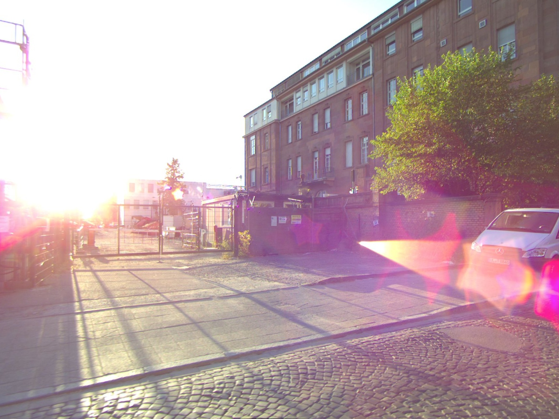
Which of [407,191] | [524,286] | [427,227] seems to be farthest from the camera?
[407,191]

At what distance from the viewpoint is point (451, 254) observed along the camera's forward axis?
12.2 metres

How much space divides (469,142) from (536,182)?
7.97ft

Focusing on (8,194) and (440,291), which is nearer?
(440,291)

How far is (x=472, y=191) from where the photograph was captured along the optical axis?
1508 centimetres

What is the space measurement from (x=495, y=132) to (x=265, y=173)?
3766 centimetres

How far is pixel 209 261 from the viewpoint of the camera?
1394 centimetres

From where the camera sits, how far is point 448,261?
38.9 ft

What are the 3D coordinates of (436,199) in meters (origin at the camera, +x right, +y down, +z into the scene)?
(6.22, -0.37, 13.84)

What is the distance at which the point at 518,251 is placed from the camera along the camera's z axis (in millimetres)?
8825

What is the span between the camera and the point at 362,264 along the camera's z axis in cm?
1240

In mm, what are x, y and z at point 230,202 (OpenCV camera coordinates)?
(-2567, -355, 17907)

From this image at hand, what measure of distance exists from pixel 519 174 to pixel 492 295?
635cm

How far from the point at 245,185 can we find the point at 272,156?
8.58 metres

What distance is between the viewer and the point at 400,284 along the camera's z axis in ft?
27.8

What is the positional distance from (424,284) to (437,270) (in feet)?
7.85

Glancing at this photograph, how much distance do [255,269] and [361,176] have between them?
68.8 ft

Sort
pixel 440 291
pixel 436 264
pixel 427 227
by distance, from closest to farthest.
1. pixel 440 291
2. pixel 436 264
3. pixel 427 227

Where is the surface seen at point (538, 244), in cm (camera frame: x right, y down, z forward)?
(646, 85, 879)

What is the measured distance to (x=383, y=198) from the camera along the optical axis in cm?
1632

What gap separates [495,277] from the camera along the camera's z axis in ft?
31.5

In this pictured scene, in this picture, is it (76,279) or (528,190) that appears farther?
(528,190)

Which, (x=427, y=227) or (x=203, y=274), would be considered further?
(x=427, y=227)
